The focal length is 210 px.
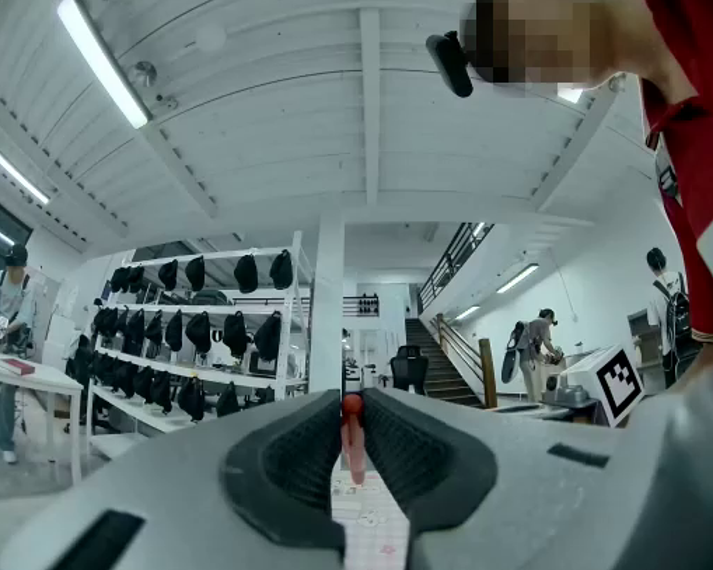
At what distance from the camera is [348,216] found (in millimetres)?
2212

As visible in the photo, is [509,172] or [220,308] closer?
[220,308]

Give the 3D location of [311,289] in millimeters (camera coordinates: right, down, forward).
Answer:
(-402, 37, 1868)

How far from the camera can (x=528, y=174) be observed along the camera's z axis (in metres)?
1.87

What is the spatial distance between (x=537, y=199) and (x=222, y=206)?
12.931 feet

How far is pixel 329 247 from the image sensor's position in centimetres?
198.7

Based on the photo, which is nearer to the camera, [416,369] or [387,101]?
[387,101]

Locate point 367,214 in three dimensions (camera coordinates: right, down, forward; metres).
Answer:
(0.123, -0.753, 2.211)

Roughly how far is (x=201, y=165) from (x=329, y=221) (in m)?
1.52

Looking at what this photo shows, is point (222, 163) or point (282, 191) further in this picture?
point (282, 191)

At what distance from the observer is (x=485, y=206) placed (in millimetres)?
2207

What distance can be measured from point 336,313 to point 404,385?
1.56m

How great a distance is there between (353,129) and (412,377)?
111.24 inches

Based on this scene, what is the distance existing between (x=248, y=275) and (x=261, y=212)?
4.664 feet

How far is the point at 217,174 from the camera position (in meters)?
1.86

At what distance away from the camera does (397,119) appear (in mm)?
1502

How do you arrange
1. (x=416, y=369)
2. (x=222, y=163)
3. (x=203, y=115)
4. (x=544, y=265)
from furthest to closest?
(x=544, y=265), (x=416, y=369), (x=222, y=163), (x=203, y=115)

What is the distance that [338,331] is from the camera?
1.68 meters

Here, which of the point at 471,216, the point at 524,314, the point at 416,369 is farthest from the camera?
the point at 524,314

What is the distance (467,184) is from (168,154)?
122.58 inches

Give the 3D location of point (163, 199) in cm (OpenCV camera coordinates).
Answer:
(-247.1, -111.9, 202.1)

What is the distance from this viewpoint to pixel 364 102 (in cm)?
125.3

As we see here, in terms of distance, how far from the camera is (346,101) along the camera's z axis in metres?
1.36
